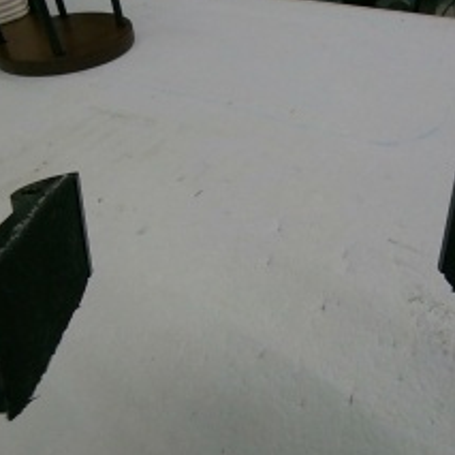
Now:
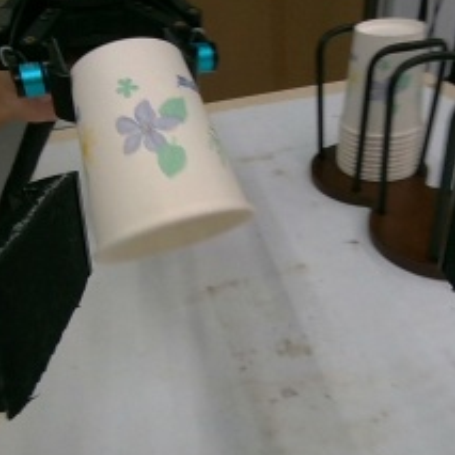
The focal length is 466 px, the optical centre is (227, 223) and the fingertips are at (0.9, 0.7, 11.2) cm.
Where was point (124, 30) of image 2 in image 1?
out of view
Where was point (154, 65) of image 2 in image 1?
out of view
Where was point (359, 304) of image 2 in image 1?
[1, 110]
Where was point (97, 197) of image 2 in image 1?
out of view
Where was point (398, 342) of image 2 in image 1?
[47, 119]
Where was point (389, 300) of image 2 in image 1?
[32, 98]
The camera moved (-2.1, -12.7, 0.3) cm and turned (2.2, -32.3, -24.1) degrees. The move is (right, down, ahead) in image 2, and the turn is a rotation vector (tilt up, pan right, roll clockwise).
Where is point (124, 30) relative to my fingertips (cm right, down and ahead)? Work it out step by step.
Same point in image 1: out of view, so can't triangulate
Estimated depth ≈ 26.1 cm
Right of the camera = (x − centre x) × depth ÷ focal length = (124 − 227) × 26.1 ÷ 466 = -5.8 cm
Down from the camera = (y − centre y) × depth ÷ focal length = (30 − 223) × 26.1 ÷ 466 = -10.8 cm
Offset = (right, down, depth) − fingertips = (-5.8, -10.8, 26.1) − (0.9, 0.7, 11.2) = (-6.7, -11.5, 14.9) cm
Would the fingertips close on that exact spot? no
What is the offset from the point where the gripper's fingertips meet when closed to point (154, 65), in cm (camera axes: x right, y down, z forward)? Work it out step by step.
Same point in image 1: out of view, so can't triangulate
Estimated depth ≈ 18.0 cm
Right of the camera = (x − centre x) × depth ÷ focal length = (154 − 227) × 18.0 ÷ 466 = -2.8 cm
Down from the camera = (y − centre y) × depth ÷ focal length = (65 − 223) × 18.0 ÷ 466 = -6.1 cm
Offset = (right, down, depth) − fingertips = (-2.8, -6.1, 18.0) − (0.9, 0.7, 11.2) = (-3.7, -6.8, 6.8) cm
Would the fingertips close on that exact spot? no
